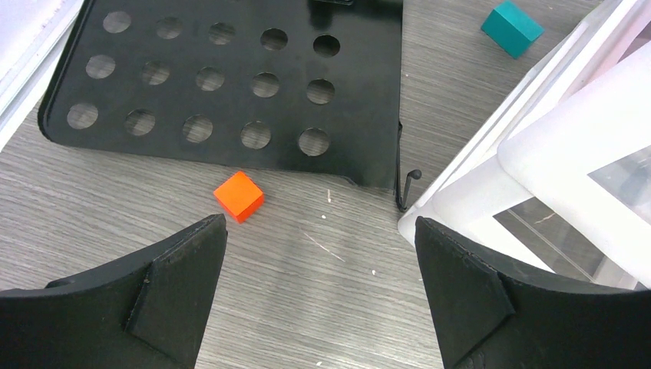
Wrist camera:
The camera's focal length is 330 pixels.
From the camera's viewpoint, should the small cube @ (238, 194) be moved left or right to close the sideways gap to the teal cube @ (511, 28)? right
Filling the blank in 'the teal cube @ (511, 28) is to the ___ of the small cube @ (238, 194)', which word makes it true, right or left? right
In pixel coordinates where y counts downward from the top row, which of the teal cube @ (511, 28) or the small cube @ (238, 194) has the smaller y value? the teal cube
